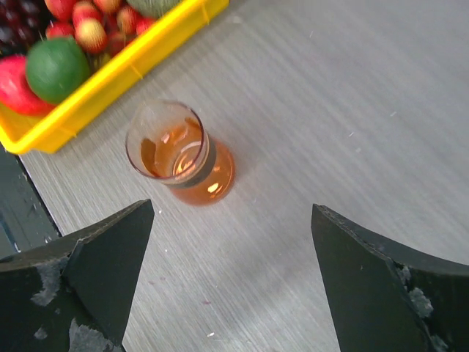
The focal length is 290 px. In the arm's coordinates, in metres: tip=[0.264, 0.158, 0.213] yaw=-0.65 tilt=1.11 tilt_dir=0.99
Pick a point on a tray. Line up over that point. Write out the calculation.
Tray: pixel (125, 69)
Spot straight below the gripper: (257, 230)
Offset right in the picture ≈ -0.165 m
Offset up in the picture ≈ 0.204 m
Picture right, in the arm's axes = (cos(yaw), sin(yaw)) = (cos(-0.65), sin(-0.65)) = (0.796, -0.605)
Picture up, in the arm's axes = (-sin(yaw), cos(yaw)) = (0.605, 0.796)
Move = offset right × picture right + offset up × picture up = -0.165 × (0.796, -0.605) + 0.204 × (0.605, 0.796) = (-0.008, 0.262) m
Goal = tip + move = (0.264, 0.158) + (-0.008, 0.262) = (0.256, 0.420) m
Length of the move = √((-0.008)² + 0.262²) = 0.262 m
Already lined up (within 0.02 m)? 0.262 ≥ 0.02, so no
